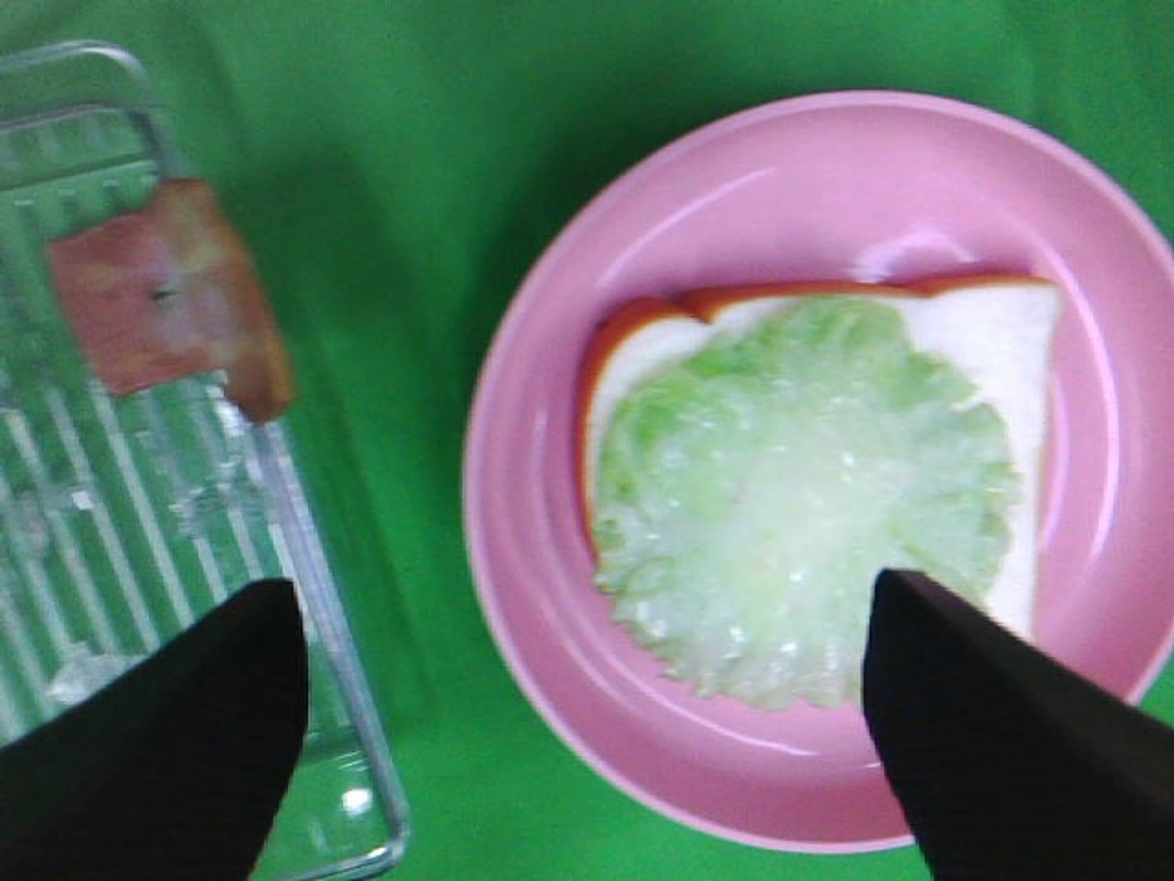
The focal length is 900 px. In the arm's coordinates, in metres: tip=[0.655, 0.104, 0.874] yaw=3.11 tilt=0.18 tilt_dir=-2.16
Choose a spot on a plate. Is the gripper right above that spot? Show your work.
Plate: pixel (899, 188)
Going straight down, the gripper lands at: (530, 423)
Gap right in the image ~ 0.101 m
Gap up in the image ~ 0.063 m
Image right, in the arm's axes = (cos(yaw), sin(yaw)) = (cos(3.11), sin(3.11)) = (-1.000, 0.032)
Image up, in the arm's axes = (-sin(yaw), cos(yaw)) = (-0.032, -1.000)
Move = gap right * image right + gap up * image up = 0.101 * (-1.000, 0.032) + 0.063 * (-0.032, -1.000) = (-0.103, -0.060) m
New position = tip + move = (0.655, 0.104) + (-0.103, -0.060) = (0.552, 0.044) m
Distance to move = sqrt((-0.103)**2 + (-0.060)**2) = 0.119 m
Lined up (within 0.02 m)? 0.119 >= 0.02, so no
